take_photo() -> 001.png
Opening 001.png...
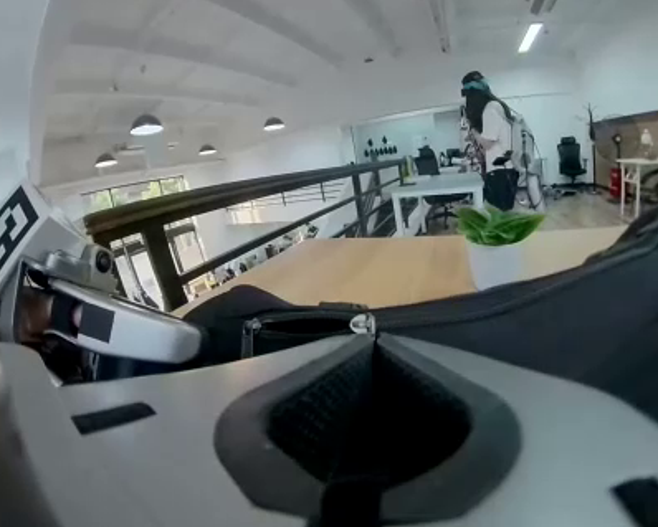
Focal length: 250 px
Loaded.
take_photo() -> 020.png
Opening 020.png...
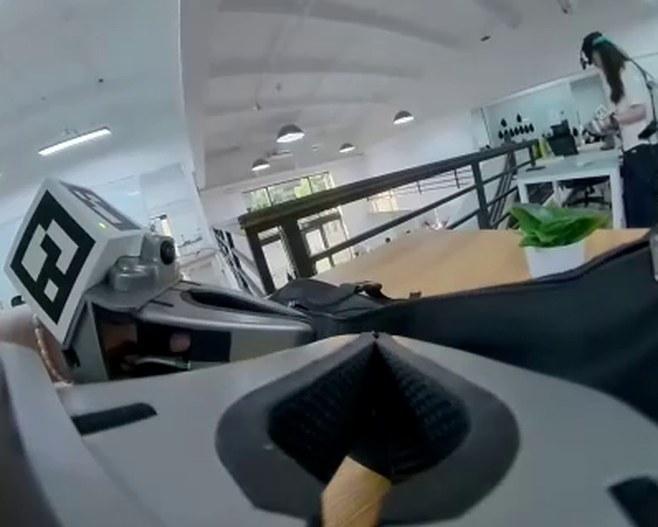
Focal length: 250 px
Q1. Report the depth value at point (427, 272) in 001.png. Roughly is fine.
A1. 52 centimeters.

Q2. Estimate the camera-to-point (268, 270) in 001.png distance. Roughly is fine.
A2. 74 centimeters.

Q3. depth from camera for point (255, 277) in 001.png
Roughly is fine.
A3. 70 centimeters.

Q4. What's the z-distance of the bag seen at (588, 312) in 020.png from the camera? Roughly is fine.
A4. 9 centimeters.

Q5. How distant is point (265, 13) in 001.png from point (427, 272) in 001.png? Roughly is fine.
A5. 477 centimeters.

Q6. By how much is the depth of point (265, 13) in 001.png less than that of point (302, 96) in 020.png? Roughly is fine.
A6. 239 centimeters.

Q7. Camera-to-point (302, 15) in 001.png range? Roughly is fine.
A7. 296 centimeters.

